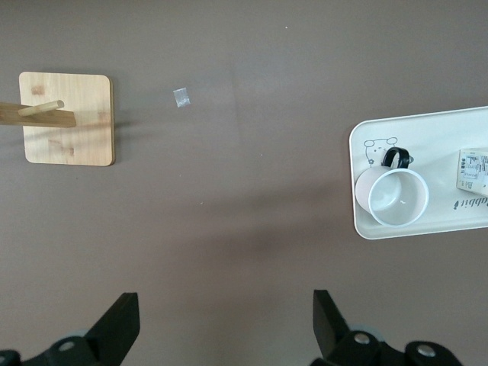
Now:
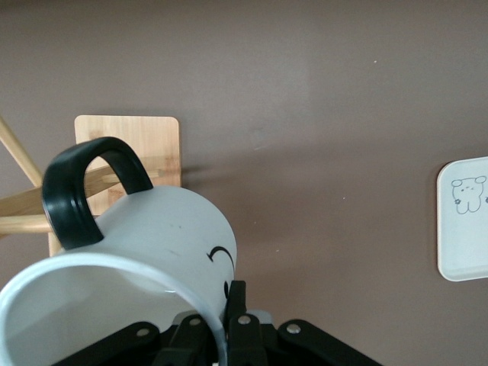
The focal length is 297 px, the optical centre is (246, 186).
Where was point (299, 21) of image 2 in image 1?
out of view
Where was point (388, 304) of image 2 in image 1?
[309, 260]
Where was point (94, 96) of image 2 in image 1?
[37, 55]
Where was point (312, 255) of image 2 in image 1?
[234, 209]
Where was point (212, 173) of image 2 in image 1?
[141, 128]
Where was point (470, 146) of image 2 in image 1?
[380, 108]
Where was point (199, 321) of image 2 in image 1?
on the gripper
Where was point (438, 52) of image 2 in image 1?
[345, 20]
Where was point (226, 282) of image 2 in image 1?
on the gripper
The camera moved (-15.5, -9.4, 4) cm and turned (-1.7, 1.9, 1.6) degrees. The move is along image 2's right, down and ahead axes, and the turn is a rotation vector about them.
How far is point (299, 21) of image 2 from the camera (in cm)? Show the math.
Same point in image 1: out of view, so can't triangulate
Estimated depth ≈ 44.1 cm
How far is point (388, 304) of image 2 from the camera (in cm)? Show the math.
Same point in image 1: (309, 260)
Lens distortion: small
Without the rotation = (309, 260) rotated by (1.7, -1.9, -1.6) degrees = (300, 249)
Parallax in x = 300 - 388 = -88 px
Pixels from centre = 300 - 246 = 54 px
Depth = (focal length * move right - pixels from centre * move ahead) / parallax = (297 * (-15.5) - 54 * 4) / (-88) = (-4603.5 - 216) / (-88) = -4819.5 / (-88) = 54.8 cm
